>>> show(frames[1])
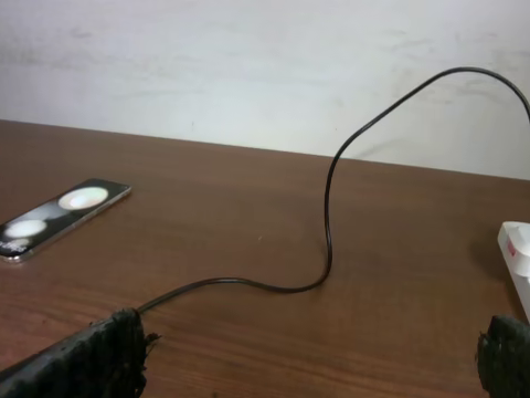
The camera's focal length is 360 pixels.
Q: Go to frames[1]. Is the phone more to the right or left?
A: left
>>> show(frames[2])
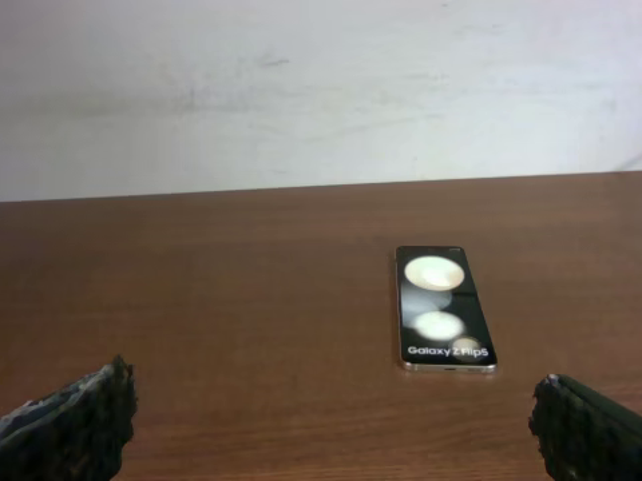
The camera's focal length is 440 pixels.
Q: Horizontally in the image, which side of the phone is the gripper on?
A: left
